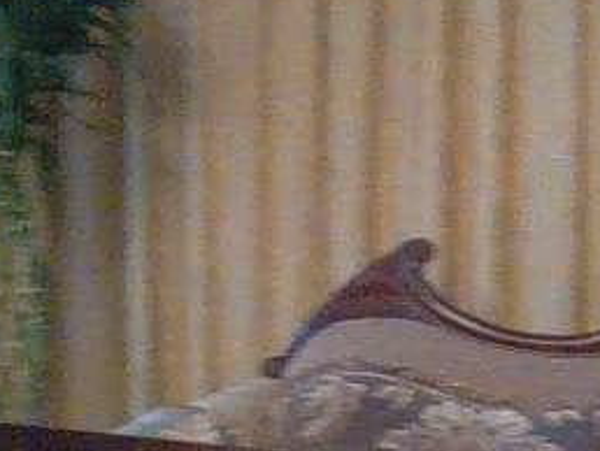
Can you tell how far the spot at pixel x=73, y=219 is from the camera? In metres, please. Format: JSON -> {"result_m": 2.88}
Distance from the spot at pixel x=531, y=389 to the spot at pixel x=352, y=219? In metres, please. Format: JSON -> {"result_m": 0.96}
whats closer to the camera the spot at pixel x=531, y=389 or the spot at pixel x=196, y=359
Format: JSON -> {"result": "spot at pixel x=531, y=389"}
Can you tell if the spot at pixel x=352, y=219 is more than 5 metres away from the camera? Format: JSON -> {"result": false}
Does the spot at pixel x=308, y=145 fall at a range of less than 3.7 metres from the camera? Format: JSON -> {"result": true}
